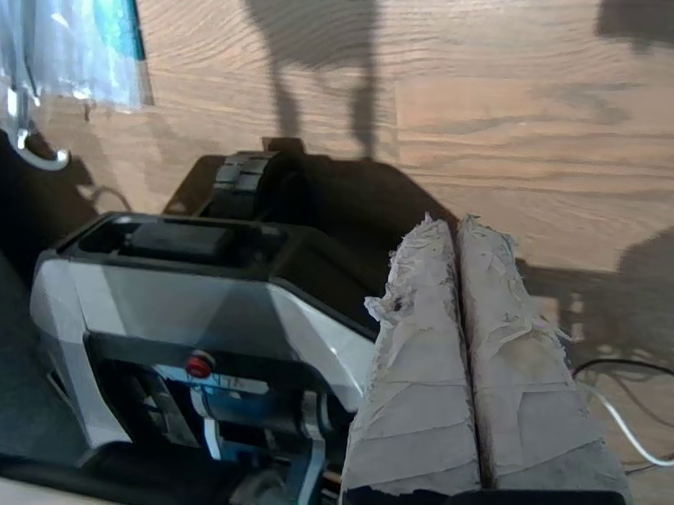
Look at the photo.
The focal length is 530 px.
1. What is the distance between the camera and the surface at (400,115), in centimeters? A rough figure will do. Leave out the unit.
59
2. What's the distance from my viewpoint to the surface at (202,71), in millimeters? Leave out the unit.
646
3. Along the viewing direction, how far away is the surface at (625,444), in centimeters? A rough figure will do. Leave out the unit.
79
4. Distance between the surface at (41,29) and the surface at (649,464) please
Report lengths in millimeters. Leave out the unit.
1055
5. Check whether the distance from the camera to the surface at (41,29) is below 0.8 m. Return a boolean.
true
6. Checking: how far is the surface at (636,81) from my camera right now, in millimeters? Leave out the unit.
478
